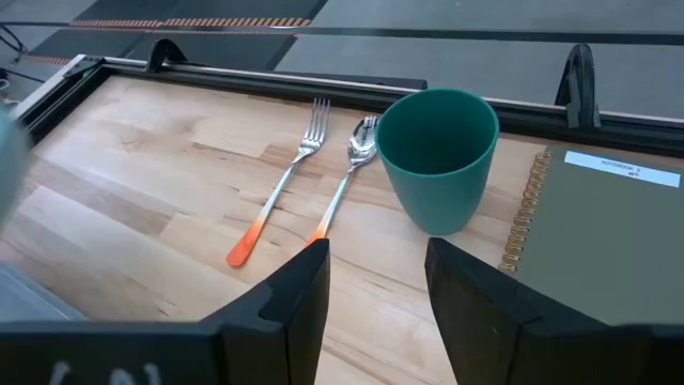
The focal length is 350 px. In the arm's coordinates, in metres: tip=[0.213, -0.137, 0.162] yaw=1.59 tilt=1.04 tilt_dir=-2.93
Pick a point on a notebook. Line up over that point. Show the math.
Notebook: pixel (594, 246)
Where the gripper would land: (439, 365)
Error right in the picture ≈ 0.123 m
Error up in the picture ≈ 0.071 m
Picture right, in the arm's axes = (cos(yaw), sin(yaw)) = (cos(1.59), sin(1.59)) = (-0.019, 1.000)
Picture up, in the arm's axes = (-sin(yaw), cos(yaw)) = (-1.000, -0.019)
Move = error right * picture right + error up * picture up = 0.123 * (-0.019, 1.000) + 0.071 * (-1.000, -0.019) = (-0.073, 0.122) m
Goal = tip + move = (0.213, -0.137) + (-0.073, 0.122) = (0.140, -0.015) m
Distance to move = sqrt((-0.073)^2 + 0.122^2) = 0.142 m
Already lined up (within 0.02 m)? 0.142 >= 0.02, so no
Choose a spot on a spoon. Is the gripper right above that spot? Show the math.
Spoon: pixel (361, 149)
Where the gripper would land: (439, 365)
Error right in the picture ≈ -0.043 m
Error up in the picture ≈ 0.200 m
Picture right, in the arm's axes = (cos(yaw), sin(yaw)) = (cos(1.59), sin(1.59)) = (-0.019, 1.000)
Picture up, in the arm's axes = (-sin(yaw), cos(yaw)) = (-1.000, -0.019)
Move = error right * picture right + error up * picture up = -0.043 * (-0.019, 1.000) + 0.200 * (-1.000, -0.019) = (-0.199, -0.047) m
Goal = tip + move = (0.213, -0.137) + (-0.199, -0.047) = (0.014, -0.184) m
Distance to move = sqrt((-0.199)^2 + (-0.047)^2) = 0.204 m
Lined up (within 0.02 m)? 0.204 >= 0.02, so no
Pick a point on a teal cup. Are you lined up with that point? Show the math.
Teal cup: pixel (438, 127)
Where the gripper would land: (439, 365)
Error right in the picture ≈ 0.032 m
Error up in the picture ≈ 0.147 m
Picture right, in the arm's axes = (cos(yaw), sin(yaw)) = (cos(1.59), sin(1.59)) = (-0.019, 1.000)
Picture up, in the arm's axes = (-sin(yaw), cos(yaw)) = (-1.000, -0.019)
Move = error right * picture right + error up * picture up = 0.032 * (-0.019, 1.000) + 0.147 * (-1.000, -0.019) = (-0.148, 0.029) m
Goal = tip + move = (0.213, -0.137) + (-0.148, 0.029) = (0.065, -0.108) m
Distance to move = sqrt((-0.148)^2 + 0.029^2) = 0.151 m
Lined up (within 0.02 m)? 0.151 >= 0.02, so no
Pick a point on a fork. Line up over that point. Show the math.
Fork: pixel (314, 135)
Where the gripper would land: (439, 365)
Error right in the picture ≈ -0.100 m
Error up in the picture ≈ 0.246 m
Picture right, in the arm's axes = (cos(yaw), sin(yaw)) = (cos(1.59), sin(1.59)) = (-0.019, 1.000)
Picture up, in the arm's axes = (-sin(yaw), cos(yaw)) = (-1.000, -0.019)
Move = error right * picture right + error up * picture up = -0.100 * (-0.019, 1.000) + 0.246 * (-1.000, -0.019) = (-0.244, -0.105) m
Goal = tip + move = (0.213, -0.137) + (-0.244, -0.105) = (-0.031, -0.242) m
Distance to move = sqrt((-0.244)^2 + (-0.105)^2) = 0.266 m
Already lined up (within 0.02 m)? 0.266 >= 0.02, so no
